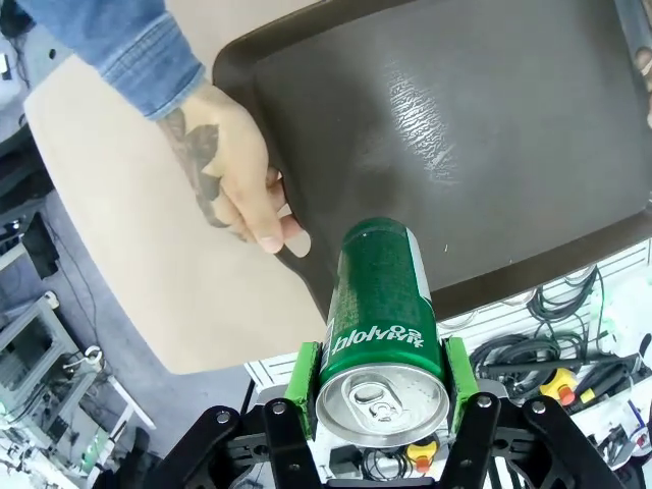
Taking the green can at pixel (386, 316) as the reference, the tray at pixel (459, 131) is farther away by 6 inches.
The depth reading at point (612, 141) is 10 inches.
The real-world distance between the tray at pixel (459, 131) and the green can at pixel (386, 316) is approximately 8 inches.
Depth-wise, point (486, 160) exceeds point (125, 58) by 4 inches.
